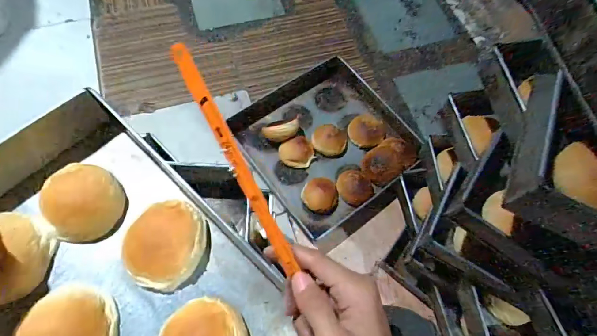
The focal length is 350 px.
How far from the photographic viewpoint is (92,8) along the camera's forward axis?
118.2cm

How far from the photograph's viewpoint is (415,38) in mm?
1138

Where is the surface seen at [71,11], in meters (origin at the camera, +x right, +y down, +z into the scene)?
(-0.776, -0.534, 1.186)

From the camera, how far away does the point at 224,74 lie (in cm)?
108.2

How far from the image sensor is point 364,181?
0.923 m

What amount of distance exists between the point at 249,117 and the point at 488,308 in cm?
71.8

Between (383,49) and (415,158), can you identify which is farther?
(383,49)

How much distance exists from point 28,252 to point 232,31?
0.925 metres

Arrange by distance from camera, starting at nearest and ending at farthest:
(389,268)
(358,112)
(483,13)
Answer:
(389,268) < (358,112) < (483,13)

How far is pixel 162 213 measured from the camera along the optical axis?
41.2 centimetres

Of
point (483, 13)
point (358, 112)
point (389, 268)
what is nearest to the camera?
point (389, 268)

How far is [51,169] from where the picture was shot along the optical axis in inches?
18.37

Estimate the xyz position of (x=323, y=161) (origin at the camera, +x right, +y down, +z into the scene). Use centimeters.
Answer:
(7.0, -1.9, 97.8)

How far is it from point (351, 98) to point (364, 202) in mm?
331

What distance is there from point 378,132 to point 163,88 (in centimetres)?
65.7

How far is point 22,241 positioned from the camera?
1.321 feet

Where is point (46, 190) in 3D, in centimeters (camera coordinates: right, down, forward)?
(-30.3, 2.7, 41.8)

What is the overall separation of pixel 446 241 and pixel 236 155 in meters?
0.537

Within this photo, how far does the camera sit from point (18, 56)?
1.038m

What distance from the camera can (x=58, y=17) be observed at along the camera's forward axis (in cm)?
117.3

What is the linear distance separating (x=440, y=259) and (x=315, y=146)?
448 millimetres

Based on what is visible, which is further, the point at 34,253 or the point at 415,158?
the point at 415,158

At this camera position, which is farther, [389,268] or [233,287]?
[389,268]
